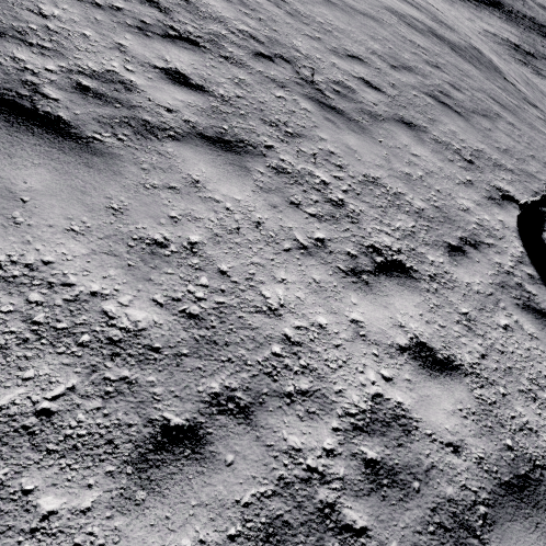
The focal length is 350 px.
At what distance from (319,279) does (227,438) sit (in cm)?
165

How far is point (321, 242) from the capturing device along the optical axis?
3537 millimetres

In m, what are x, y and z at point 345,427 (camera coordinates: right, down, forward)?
(0.50, 1.06, 2.33)

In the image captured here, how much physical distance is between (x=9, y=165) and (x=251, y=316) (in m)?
2.07

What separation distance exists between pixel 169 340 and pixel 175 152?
2019 mm

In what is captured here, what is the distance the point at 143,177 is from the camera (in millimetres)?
3061

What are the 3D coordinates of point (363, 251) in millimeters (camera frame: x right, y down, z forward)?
(939, -204, 3732)

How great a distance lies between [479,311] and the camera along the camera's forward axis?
3.89 meters

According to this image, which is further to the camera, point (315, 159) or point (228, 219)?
point (315, 159)

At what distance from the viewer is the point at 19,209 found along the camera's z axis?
2370mm

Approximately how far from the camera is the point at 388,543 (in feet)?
6.49

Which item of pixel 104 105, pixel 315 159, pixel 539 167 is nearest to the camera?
pixel 104 105

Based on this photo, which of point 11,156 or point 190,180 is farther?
point 190,180

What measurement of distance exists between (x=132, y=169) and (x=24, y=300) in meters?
1.50

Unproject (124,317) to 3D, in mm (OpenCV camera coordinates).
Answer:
(-951, 291, 2196)

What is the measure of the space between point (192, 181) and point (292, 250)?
1.12 m

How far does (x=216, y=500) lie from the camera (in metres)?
1.77

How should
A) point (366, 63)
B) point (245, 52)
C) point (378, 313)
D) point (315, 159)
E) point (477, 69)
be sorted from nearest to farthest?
point (378, 313) → point (315, 159) → point (245, 52) → point (366, 63) → point (477, 69)

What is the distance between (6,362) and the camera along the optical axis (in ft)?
5.83

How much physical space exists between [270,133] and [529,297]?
3855 millimetres

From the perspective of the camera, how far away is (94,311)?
2138 millimetres

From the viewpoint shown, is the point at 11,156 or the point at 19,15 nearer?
the point at 11,156

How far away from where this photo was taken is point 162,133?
11.7 feet
